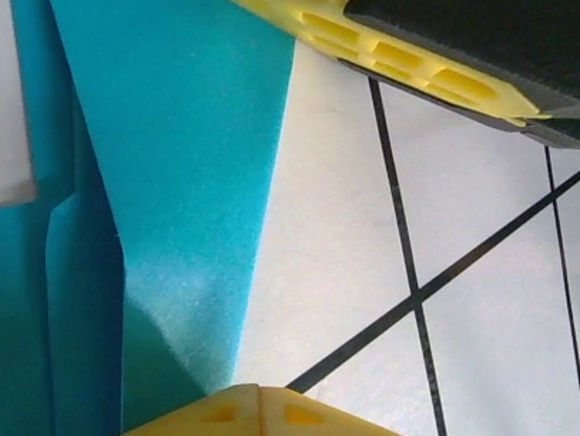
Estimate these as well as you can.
Which is the closer of the two, the spot at column 352, row 141 or the spot at column 146, row 46? Answer in JSON. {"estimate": "spot at column 146, row 46"}
how far away is the spot at column 423, row 220 from the camera in this shot
(Unit: centimeters) Answer in JSON. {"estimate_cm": 15.5}
Please tell me the depth of the spot at column 431, row 87 as seen from the camera. (Unit: centimeters) Answer in JSON. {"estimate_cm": 10.5}
depth check: the spot at column 347, row 265 vs the spot at column 241, row 200, which is farther
Answer in JSON. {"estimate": "spot at column 347, row 265"}
Quick one: depth of the spot at column 126, row 34? (Unit: centimeters) Answer in JSON. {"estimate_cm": 8.9}
How long would a straight line from the spot at column 241, row 200 to the spot at column 431, row 87 be? (Unit: centimeters) Answer in JSON. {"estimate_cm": 4.0}
Work out how far the spot at column 423, row 220 is from the spot at column 352, row 141. (Unit: centimeters) Answer in JSON. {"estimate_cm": 3.6}
